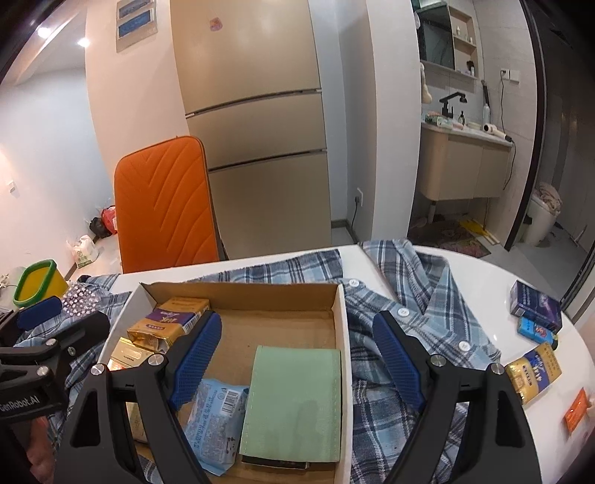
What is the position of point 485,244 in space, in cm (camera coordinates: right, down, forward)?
(146.6, -5.5, 133.9)

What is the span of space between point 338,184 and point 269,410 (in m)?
1.493

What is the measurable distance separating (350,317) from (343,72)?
1369 mm

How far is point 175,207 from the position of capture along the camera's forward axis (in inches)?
18.01

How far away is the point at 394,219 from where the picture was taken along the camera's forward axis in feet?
3.793

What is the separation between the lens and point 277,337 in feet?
0.706

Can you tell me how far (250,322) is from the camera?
0.230 meters

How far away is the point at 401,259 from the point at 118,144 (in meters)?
1.721

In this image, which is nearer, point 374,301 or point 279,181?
point 374,301

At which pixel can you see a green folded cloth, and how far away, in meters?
(293, 398), 0.144 meters

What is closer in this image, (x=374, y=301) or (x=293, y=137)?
(x=374, y=301)

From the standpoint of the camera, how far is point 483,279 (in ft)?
0.794

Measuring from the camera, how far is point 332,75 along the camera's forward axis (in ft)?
3.421

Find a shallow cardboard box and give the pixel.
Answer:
(342, 335)

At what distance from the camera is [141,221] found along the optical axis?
0.500m

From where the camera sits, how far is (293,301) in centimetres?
22.8

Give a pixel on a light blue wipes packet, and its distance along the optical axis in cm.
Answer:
(215, 421), 13.0 cm

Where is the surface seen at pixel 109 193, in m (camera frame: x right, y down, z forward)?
(-2.523, -0.768, 2.224)

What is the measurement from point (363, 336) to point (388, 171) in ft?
3.243

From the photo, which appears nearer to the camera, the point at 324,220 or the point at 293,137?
the point at 293,137

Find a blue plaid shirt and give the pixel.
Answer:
(420, 308)
